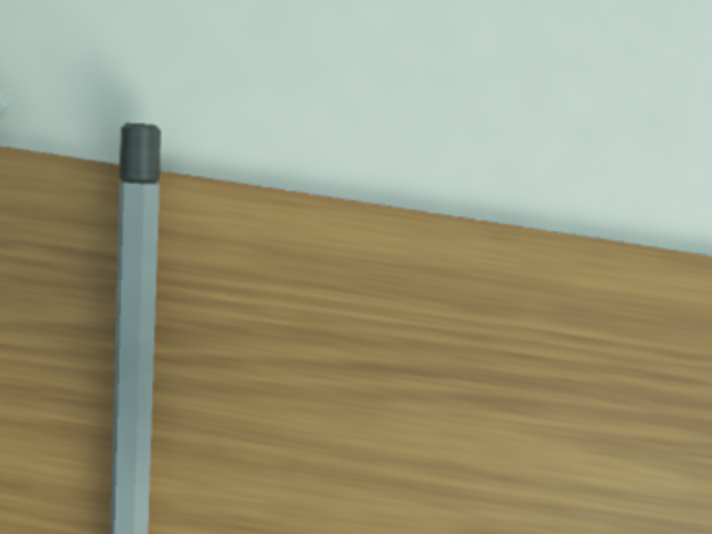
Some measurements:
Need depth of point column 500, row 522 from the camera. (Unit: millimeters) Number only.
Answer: 160
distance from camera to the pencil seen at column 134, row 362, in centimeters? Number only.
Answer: 14.8
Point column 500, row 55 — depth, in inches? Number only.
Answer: 5.9
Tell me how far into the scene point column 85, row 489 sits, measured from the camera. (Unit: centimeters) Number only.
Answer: 15.9
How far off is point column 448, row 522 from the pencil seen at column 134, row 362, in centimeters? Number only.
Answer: 7.3
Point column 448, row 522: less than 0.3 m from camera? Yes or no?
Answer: yes
